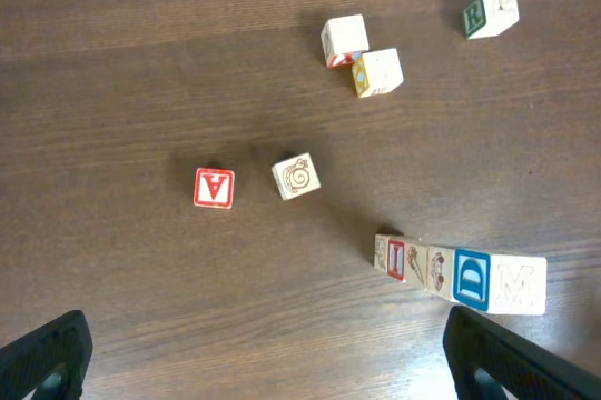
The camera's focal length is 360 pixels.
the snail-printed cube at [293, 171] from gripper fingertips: 21 centimetres
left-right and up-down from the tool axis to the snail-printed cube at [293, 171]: right: 2 centimetres, down: 4 centimetres
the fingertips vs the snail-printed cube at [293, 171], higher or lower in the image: lower
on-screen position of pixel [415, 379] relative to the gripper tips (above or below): below
